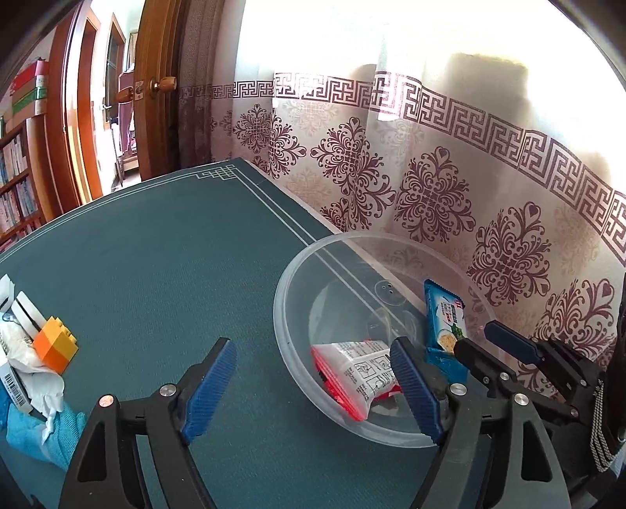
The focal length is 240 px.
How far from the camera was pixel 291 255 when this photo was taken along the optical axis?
27.5 centimetres

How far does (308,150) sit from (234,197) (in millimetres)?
152

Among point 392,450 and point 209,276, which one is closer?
point 392,450

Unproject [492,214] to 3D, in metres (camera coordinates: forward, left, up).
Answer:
(0.217, -0.205, 0.071)

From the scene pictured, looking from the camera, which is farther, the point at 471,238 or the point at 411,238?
the point at 411,238

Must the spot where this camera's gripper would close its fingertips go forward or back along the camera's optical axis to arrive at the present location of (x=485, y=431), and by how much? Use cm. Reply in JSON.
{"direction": "back", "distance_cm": 7.2}

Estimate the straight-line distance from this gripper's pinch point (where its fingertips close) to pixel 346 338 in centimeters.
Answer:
8.4

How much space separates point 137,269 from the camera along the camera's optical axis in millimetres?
223

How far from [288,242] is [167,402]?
245 millimetres

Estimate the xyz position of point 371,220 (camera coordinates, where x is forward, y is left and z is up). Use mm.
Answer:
(283, -69, 67)

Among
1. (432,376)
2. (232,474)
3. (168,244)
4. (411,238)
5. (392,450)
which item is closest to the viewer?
(432,376)

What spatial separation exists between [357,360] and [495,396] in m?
0.093

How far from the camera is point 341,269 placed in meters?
0.268

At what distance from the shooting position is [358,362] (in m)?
0.145

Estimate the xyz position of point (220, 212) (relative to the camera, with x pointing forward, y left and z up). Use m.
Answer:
(0.321, 0.136, 0.090)

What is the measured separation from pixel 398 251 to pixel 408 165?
112 millimetres

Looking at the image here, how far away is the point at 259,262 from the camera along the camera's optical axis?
26.0cm

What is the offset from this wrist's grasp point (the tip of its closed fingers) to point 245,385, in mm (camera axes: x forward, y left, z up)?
(33, 52, -48)

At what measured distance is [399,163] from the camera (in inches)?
9.20

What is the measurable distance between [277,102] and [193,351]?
393 mm

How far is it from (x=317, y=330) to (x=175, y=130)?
98.3 cm

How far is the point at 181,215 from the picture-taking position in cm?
30.4

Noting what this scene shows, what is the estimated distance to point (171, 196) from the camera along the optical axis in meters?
0.339

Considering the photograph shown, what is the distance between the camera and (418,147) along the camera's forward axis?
0.253 m

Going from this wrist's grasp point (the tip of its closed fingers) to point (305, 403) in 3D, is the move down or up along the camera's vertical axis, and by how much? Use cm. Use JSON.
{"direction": "down", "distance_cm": 6.0}

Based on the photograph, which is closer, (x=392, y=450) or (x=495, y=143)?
(x=392, y=450)

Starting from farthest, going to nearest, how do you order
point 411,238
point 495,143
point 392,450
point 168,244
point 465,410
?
point 411,238, point 168,244, point 495,143, point 392,450, point 465,410
